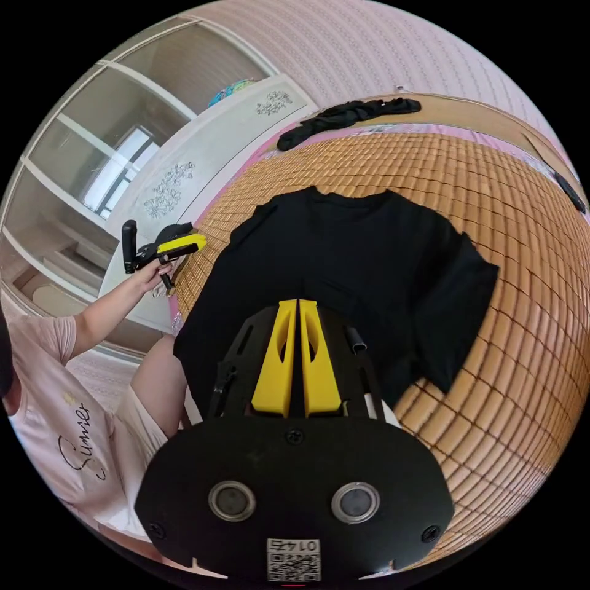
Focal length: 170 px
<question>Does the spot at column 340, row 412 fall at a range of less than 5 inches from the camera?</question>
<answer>Yes.</answer>
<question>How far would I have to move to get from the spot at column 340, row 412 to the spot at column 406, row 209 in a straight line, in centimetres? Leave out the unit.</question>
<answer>27.4</answer>
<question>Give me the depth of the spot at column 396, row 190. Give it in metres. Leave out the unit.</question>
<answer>0.234</answer>
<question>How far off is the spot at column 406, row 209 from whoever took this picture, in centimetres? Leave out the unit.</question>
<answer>20.3</answer>
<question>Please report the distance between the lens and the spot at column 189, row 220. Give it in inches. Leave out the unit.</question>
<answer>35.9</answer>
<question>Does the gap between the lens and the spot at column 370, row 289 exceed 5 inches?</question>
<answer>Yes.</answer>
